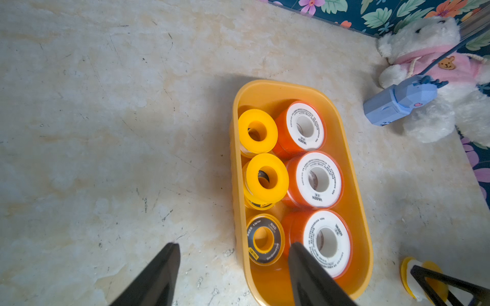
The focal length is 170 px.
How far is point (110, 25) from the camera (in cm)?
25.5
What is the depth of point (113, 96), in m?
0.228
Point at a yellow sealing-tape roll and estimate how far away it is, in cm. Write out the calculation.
Position in the image: (257, 129)
Endpoints: (255, 109), (260, 153)
Span in the image = sqrt((260 - 255)^2 + (153 - 109)^2) = 44 px
Actual span: about 5.6 cm
Depth = focal length * actual span / span in the image = 170 * 5.6 / 44 = 21.6 cm
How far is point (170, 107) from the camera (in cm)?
24.7
